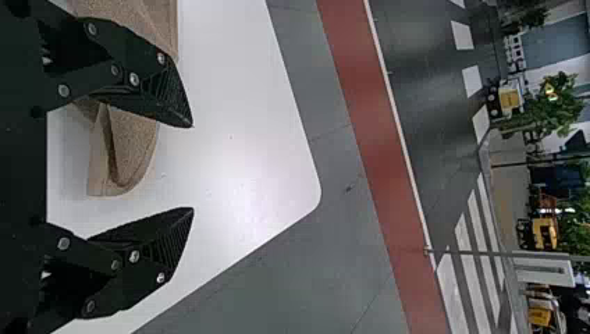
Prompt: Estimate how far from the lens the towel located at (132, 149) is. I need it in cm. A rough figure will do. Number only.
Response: 29

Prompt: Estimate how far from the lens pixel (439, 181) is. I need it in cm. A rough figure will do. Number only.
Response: 372

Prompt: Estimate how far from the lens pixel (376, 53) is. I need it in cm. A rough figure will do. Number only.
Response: 282

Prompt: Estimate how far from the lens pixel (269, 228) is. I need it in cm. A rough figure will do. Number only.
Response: 45

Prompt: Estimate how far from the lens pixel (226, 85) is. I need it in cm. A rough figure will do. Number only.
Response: 43

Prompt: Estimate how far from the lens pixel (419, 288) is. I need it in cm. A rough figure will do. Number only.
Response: 283

